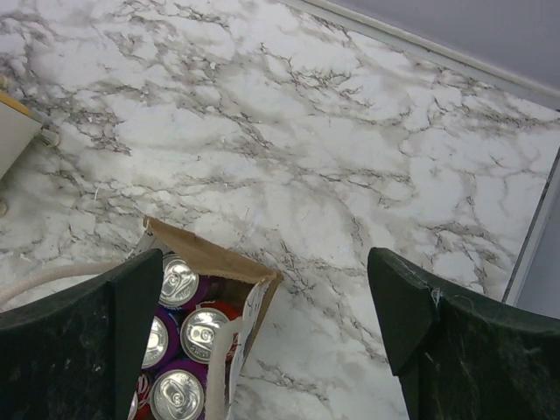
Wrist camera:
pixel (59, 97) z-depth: 53.3 cm
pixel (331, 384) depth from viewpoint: 43.7 cm
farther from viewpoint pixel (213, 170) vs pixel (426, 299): pixel (213, 170)
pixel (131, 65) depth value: 53.8 cm
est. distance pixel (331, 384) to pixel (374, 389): 5.5 cm
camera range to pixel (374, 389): 43.3 cm
